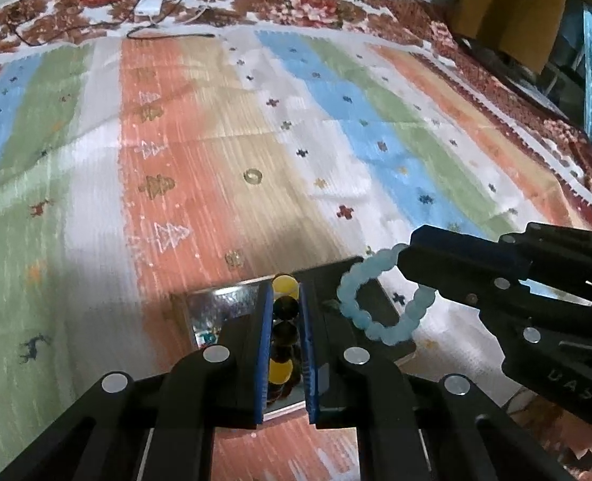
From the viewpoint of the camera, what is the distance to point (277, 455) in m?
0.204

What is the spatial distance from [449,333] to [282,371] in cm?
22.4

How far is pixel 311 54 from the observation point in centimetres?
65.2

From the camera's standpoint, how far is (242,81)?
1.697 ft

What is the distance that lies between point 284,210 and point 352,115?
0.252 metres

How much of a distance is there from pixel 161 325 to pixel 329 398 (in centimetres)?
21.7

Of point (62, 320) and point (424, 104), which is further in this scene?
point (424, 104)

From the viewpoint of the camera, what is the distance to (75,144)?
0.323m

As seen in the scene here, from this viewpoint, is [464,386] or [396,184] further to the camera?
[396,184]

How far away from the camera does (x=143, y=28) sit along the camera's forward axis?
1.897 feet

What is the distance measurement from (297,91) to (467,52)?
94.7 centimetres

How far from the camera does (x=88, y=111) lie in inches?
14.92

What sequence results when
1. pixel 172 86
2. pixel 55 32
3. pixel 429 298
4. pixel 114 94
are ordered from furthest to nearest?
pixel 55 32, pixel 172 86, pixel 114 94, pixel 429 298

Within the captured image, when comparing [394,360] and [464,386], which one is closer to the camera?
[464,386]

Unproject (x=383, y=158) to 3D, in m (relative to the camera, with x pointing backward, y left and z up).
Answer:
(-0.462, -0.130, 0.120)

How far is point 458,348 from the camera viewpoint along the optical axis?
27.1 cm

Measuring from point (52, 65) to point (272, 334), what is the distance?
2.201ft

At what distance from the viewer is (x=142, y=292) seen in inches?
10.20

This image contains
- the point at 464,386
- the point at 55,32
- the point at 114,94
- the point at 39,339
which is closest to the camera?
the point at 464,386

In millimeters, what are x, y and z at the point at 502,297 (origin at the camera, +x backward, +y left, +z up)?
(-104, -77, -23)

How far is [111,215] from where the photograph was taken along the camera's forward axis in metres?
0.298

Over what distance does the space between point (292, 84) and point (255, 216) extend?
0.306 metres

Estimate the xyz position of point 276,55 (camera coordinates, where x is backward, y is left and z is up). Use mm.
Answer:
(-607, 38, 387)
